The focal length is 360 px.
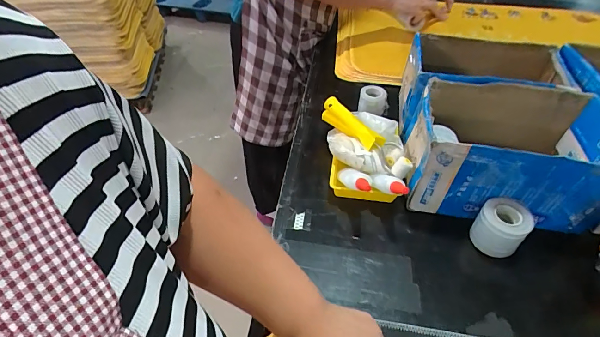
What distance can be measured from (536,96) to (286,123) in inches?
27.67

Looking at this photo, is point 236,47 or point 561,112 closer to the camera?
point 561,112

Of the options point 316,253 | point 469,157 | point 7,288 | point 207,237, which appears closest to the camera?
point 7,288

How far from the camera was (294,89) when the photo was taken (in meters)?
1.05

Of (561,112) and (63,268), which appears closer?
(63,268)

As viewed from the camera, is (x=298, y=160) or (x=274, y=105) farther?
(x=274, y=105)

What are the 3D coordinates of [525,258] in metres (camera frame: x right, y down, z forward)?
(0.342, 0.136, 0.548)

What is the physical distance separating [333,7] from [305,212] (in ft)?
1.82

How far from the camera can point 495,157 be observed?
480 millimetres

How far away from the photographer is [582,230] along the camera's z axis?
57.0cm

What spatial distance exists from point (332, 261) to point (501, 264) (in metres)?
0.25

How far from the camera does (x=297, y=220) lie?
57.9cm

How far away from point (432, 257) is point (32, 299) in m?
0.51

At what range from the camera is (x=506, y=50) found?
70.7cm

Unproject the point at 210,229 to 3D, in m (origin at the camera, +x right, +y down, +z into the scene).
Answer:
(-0.090, 0.061, 0.361)

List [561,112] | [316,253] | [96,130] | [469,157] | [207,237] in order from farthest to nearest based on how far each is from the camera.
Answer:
1. [561,112]
2. [316,253]
3. [469,157]
4. [207,237]
5. [96,130]

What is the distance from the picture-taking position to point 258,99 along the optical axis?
106.2 centimetres

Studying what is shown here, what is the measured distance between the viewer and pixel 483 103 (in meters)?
0.60

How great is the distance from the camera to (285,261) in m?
0.38

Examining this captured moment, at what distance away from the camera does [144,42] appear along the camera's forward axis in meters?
2.44

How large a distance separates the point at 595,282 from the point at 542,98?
287mm

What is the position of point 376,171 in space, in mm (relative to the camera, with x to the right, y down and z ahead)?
(128, 4, 606)

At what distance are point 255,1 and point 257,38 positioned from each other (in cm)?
8.9
